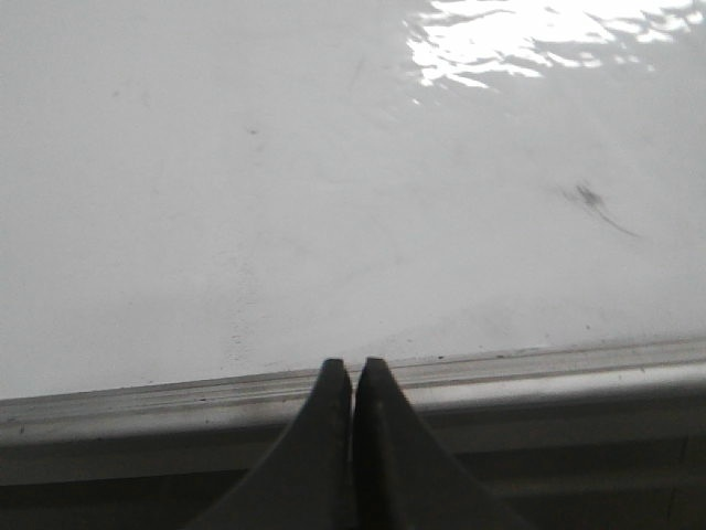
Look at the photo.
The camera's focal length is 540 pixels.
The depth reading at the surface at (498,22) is 0.237 metres.
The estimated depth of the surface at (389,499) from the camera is 0.066 metres.
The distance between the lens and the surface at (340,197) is 0.235 metres.
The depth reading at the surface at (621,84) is 0.226 metres.
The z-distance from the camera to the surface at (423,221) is 0.228 metres.
